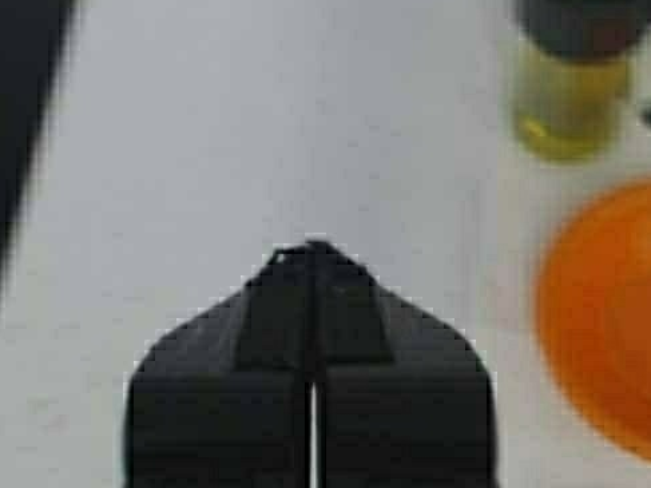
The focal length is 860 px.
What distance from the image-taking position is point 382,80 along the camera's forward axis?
1.823ft

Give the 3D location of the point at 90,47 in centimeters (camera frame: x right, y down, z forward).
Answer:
(-16.6, -13.9, 60.3)

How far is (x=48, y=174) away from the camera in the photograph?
0.583m

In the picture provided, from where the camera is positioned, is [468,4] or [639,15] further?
[468,4]

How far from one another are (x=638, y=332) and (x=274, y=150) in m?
0.249

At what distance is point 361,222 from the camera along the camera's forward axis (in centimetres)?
53.2

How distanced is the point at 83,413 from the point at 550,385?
0.915 feet

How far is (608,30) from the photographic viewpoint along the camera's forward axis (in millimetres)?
411

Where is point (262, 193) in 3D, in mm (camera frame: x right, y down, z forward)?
(-40, -33, 549)

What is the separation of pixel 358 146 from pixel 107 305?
7.43 inches

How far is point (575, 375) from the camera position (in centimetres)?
47.0

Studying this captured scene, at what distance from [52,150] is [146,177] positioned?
7.4cm

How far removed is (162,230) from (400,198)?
15.4 centimetres

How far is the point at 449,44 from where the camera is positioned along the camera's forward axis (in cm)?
54.9

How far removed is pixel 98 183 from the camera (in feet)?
1.882

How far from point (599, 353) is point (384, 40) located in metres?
0.240

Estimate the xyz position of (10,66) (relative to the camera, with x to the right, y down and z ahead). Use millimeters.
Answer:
(-228, -129, 619)

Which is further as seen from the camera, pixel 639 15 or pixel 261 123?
pixel 261 123

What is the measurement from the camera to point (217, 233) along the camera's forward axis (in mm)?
547

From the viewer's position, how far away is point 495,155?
529 millimetres
